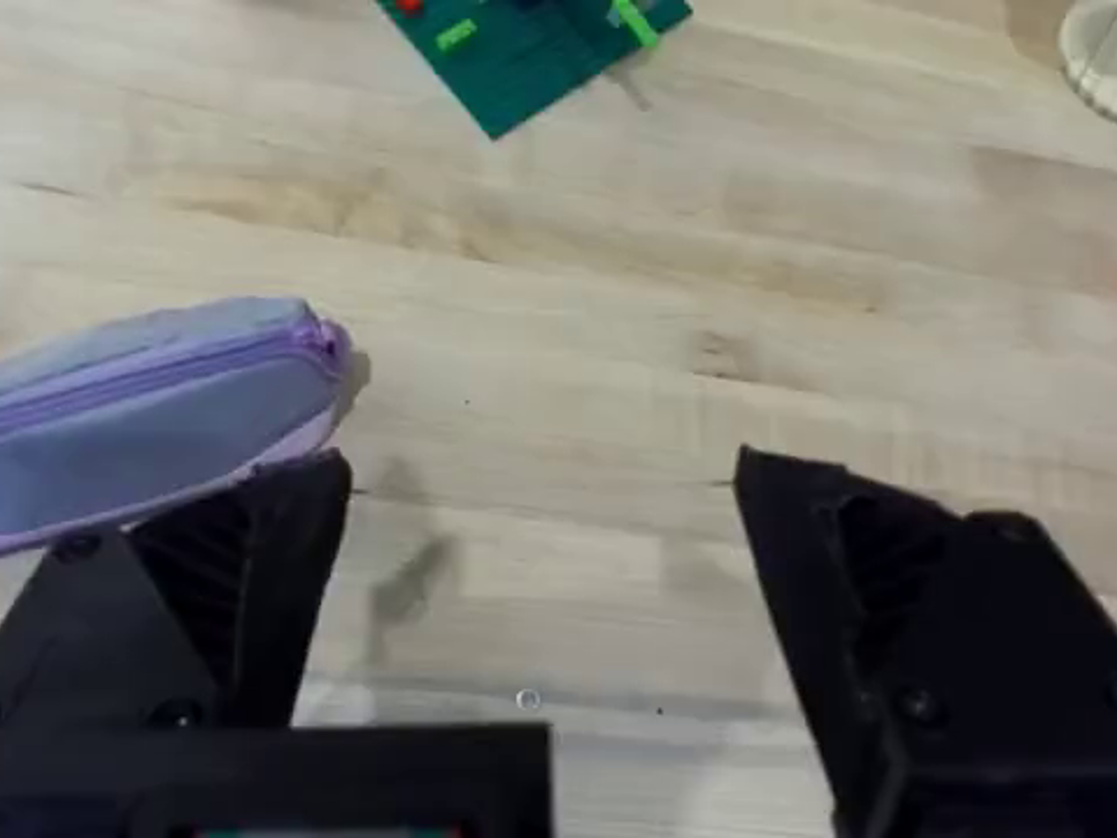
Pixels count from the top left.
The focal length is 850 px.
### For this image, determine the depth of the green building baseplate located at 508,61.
The scene depth at the green building baseplate located at 508,61 is 498 millimetres.

